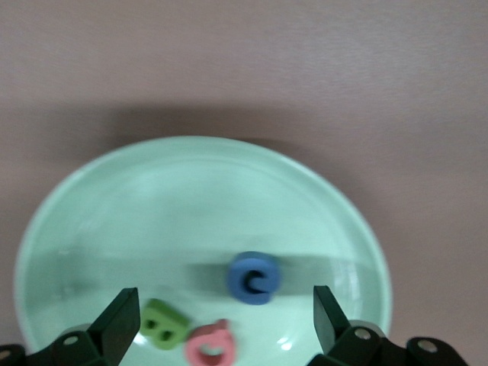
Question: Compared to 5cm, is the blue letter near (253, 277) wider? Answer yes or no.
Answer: no

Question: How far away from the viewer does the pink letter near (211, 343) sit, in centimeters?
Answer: approx. 18.3cm

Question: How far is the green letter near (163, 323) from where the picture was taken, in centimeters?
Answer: approx. 17.8cm

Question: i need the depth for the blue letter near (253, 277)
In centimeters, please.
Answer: approx. 16.9cm

